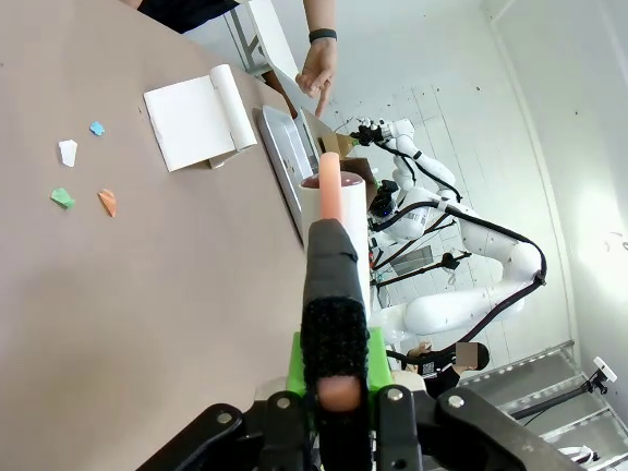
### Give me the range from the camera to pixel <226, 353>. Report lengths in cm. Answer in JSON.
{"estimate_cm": 43.2}

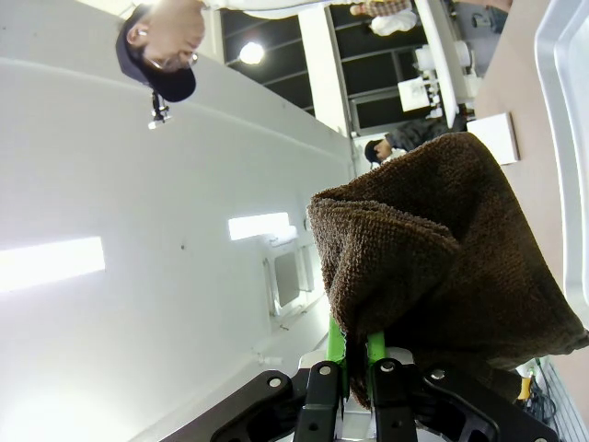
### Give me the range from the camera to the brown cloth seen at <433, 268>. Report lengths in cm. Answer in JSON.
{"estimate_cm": 10.6}

